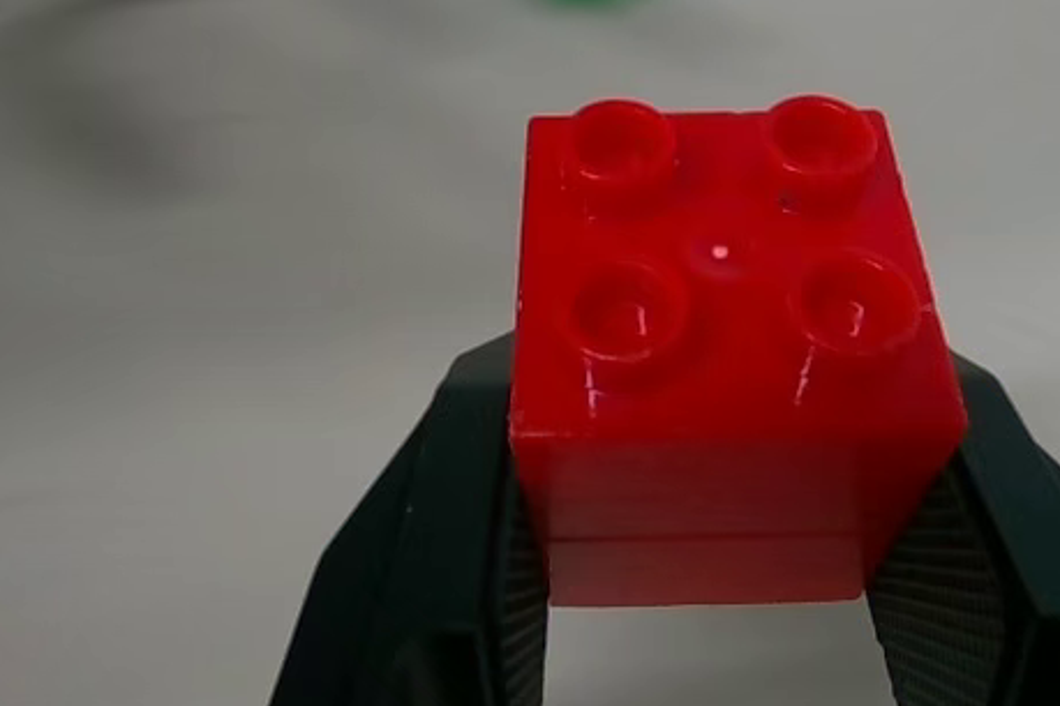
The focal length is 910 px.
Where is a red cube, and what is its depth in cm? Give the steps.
Position in the image: (737, 414)
Edges: (516, 356), (945, 345)
Size in pixels = sqrt((945 - 516)^2 + (356 - 345)^2) = 429 px
True size ≈ 3.2 cm
Distance from the camera = focal length * true size / size in pixels = 910 * 3.2 / 429 = 6.8 cm
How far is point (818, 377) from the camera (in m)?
0.065
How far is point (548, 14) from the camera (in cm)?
24.0
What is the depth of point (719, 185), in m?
0.076
